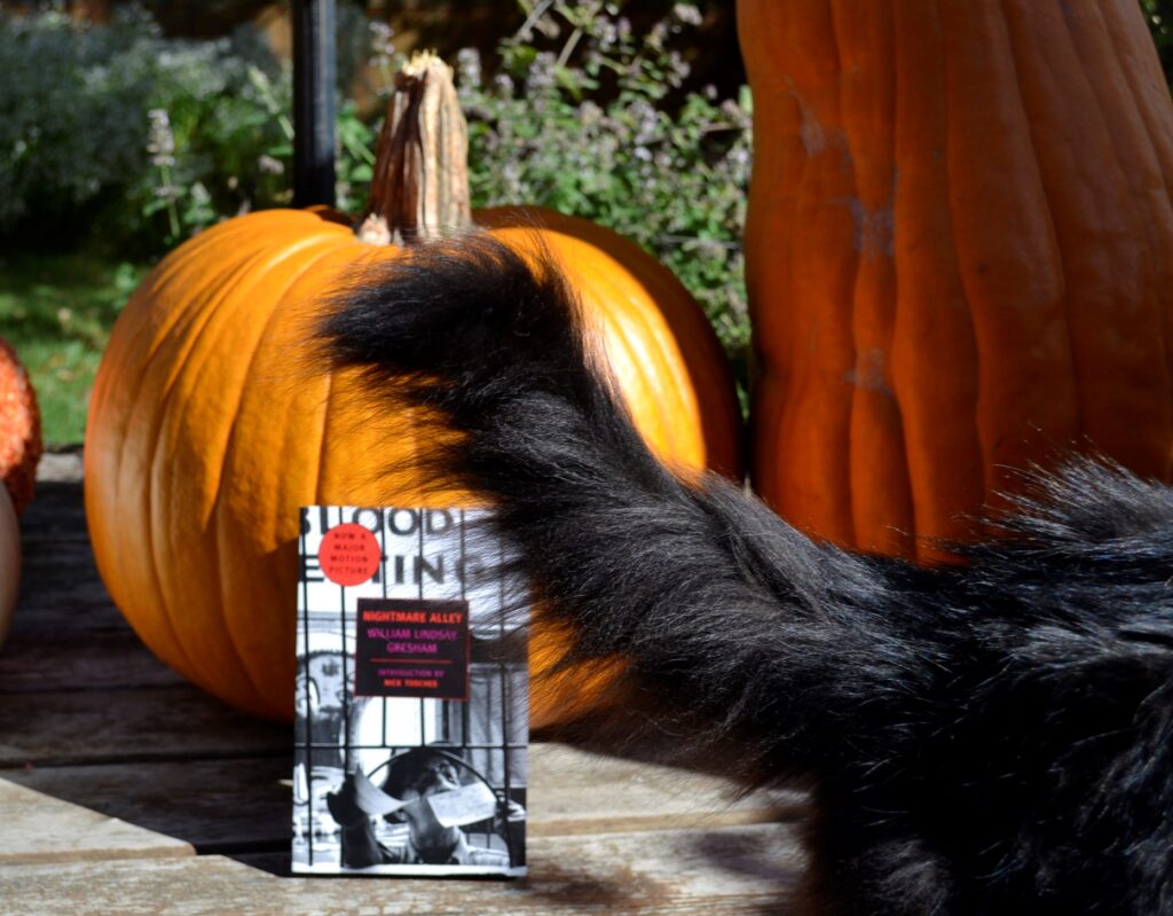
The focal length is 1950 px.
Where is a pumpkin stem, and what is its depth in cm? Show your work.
Position in the image: (419, 159)
Edges: (409, 240), (433, 54)
Size in pixels = √((433 - 409)² + (240 - 54)²) = 188 px
Real size ≈ 12.0 cm
Depth = focal length · real size / size in pixels = 1950 · 12.0 / 188 = 124.5 cm
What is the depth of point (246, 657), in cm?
119.1
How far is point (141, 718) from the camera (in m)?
1.271
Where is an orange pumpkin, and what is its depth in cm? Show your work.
Position in the image: (311, 431)
Edges: (95, 539), (612, 234)
Size in pixels = √((612 - 95)² + (539 - 234)²) = 600 px
Real size ≈ 37.4 cm
Depth = focal length · real size / size in pixels = 1950 · 37.4 / 600 = 121.5 cm
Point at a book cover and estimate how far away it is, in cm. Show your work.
Position in the image: (408, 696)
Edges: (391, 510), (419, 873)
Size in pixels = √((419 - 391)² + (873 - 510)²) = 364 px
Real size ≈ 20.3 cm
Depth = focal length · real size / size in pixels = 1950 · 20.3 / 364 = 108.8 cm
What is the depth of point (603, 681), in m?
0.849
